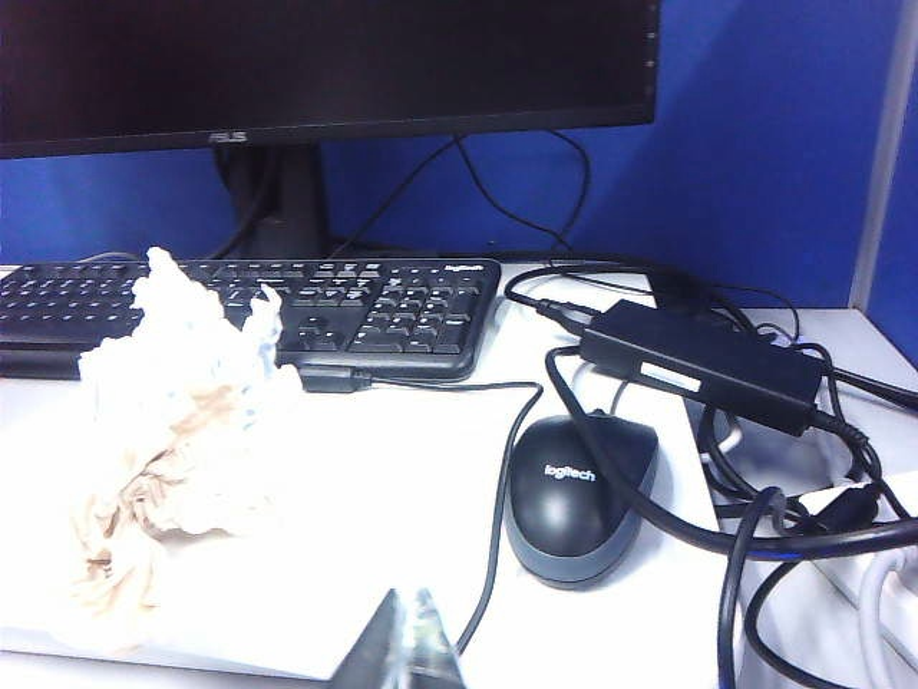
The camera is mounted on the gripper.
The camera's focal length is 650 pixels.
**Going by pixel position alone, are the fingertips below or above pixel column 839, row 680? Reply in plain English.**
The fingertips appear above pixel column 839, row 680 in the image.

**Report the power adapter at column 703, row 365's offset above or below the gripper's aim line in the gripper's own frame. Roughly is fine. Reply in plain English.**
You'd move 12 centimetres down.

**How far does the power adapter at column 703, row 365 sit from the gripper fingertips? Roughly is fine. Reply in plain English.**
Something like 30 centimetres.

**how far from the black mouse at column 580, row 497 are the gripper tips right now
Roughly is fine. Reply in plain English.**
roughly 16 centimetres

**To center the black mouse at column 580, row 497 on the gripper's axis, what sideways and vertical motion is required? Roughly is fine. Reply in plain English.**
Go 5 centimetres right and 10 centimetres down.

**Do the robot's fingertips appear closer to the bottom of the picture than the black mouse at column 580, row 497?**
Yes.

